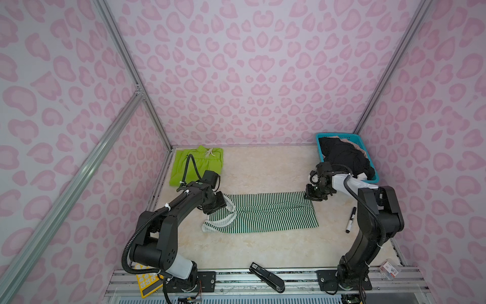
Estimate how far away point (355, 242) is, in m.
0.606
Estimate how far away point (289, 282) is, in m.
0.752
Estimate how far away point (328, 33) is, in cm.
79.7
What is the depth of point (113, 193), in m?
0.785
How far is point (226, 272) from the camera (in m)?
0.776
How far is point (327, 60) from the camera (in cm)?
87.8
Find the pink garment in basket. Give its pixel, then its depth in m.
(345, 139), 1.146 m
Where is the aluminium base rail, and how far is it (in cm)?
(409, 286), 73.5 cm
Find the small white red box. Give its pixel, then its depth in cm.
(387, 270), 75.3 cm
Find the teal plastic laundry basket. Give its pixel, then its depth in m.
(356, 139), 1.132 m
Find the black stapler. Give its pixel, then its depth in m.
(274, 282), 0.698 m
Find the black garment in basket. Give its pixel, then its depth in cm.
(361, 165), 99.3 cm
